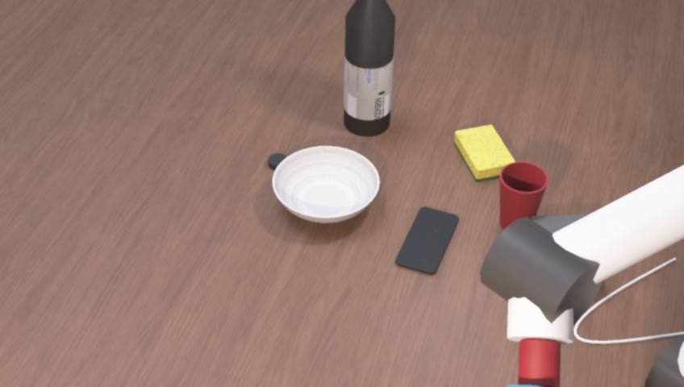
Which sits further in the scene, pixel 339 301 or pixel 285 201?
pixel 285 201

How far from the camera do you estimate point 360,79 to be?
185.2cm

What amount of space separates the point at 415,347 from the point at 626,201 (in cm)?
54.6

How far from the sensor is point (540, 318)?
108.4 centimetres

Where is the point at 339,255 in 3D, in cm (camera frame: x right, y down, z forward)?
(-0.3, 10.3, 171.1)

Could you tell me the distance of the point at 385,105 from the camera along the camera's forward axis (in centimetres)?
190.4

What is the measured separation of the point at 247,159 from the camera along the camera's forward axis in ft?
6.193

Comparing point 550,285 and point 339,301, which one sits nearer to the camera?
point 550,285

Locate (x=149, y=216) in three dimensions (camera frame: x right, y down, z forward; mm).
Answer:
(-329, 39, 1775)

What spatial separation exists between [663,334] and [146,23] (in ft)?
4.069

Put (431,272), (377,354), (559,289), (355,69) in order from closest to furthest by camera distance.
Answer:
(559,289) → (377,354) → (431,272) → (355,69)

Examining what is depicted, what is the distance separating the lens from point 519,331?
109.3 cm

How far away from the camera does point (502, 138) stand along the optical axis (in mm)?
1940

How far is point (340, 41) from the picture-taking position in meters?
2.168

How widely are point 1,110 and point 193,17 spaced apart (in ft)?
1.538

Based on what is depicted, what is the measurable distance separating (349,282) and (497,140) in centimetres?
42.3

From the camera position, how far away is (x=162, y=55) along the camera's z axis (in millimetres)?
2124
